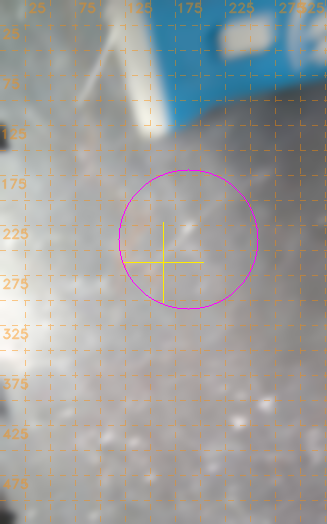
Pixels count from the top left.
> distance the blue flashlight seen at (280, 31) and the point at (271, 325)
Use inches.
Straight line: 5.5 in.
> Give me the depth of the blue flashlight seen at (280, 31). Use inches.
Close to 6.0 in.
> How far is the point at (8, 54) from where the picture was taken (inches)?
It's roughly 7.7 in from the lens.
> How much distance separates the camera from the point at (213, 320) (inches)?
Somewhere near 8.7 in.
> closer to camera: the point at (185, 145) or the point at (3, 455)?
Should be the point at (185, 145).
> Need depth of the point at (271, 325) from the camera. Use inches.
The depth is 8.6 in.
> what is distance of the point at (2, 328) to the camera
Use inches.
Close to 9.2 in.
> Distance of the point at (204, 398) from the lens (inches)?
9.3 in from the camera.
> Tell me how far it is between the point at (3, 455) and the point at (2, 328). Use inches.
I get 4.2 in.
